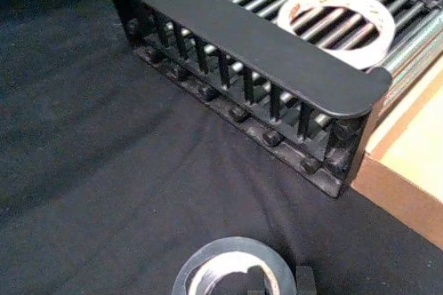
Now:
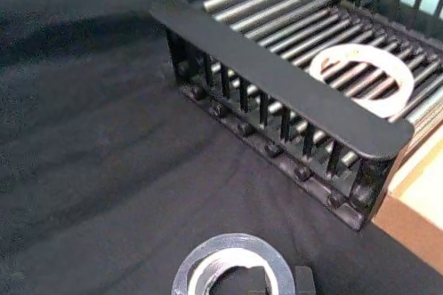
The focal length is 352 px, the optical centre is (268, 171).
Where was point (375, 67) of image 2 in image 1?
[354, 12]
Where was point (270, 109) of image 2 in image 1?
[234, 68]
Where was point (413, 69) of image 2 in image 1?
[395, 12]
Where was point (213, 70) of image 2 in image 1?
[168, 27]
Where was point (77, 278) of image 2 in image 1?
[24, 274]
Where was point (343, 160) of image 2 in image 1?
[317, 120]
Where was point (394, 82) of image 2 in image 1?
[374, 27]
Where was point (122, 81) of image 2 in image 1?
[68, 46]
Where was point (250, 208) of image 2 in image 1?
[216, 181]
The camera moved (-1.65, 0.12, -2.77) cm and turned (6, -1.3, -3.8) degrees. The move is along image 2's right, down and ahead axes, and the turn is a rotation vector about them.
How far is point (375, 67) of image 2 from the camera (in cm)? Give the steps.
Match in image 1: (354, 12)
Lens distortion: small
Corrected for the turn = (354, 12) rotated by (-6, 1.3, 3.8) degrees = (368, 60)
Disparity in x = 368 - 375 = -7 px, too small to triangulate
Estimated depth: about 34.8 cm
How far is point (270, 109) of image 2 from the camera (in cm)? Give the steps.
Match in image 1: (234, 68)
Lens distortion: small
Corrected for the turn = (234, 68) rotated by (-6, 1.3, 3.8) degrees = (248, 105)
Disparity in x = 248 - 270 = -22 px
Pixels from centre = 248 - 268 = -20 px
Depth = (focal length * move right - pixels from centre * move ahead) / disparity = (352 * (-1.65) - (-20) * (-2.77)) / (-22) = (-580.8 - 55.4) / (-22) = -636.2 / (-22) = 28.9 cm
